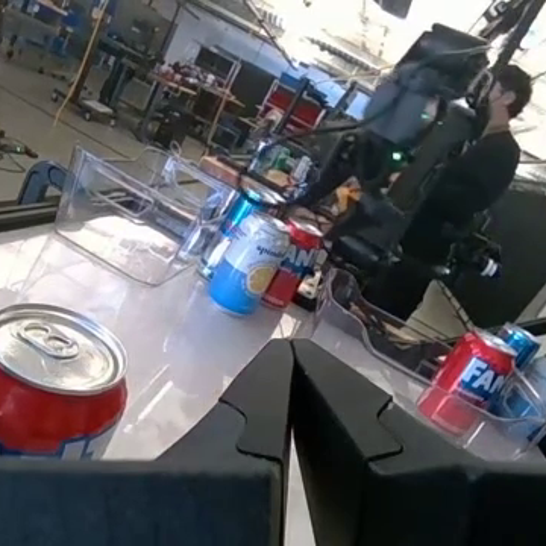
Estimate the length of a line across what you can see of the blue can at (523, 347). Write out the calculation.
Actual size ≈ 4.9 cm
Edges: (511, 325), (530, 360)
Size in pixels = √((530 - 511)² + (360 - 325)²) = 40 px
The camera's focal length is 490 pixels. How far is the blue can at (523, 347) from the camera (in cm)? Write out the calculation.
Distance from the camera = focal length × actual size / size in pixels = 490 × 4.9 / 40 = 60.0 cm
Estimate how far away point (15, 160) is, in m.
3.490
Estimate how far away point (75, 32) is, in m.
3.879
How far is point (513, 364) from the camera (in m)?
0.583
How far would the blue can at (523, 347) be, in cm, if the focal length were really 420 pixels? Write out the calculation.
Distance from the camera = focal length × actual size / size in pixels = 420 × 4.9 / 40 = 51.5 cm
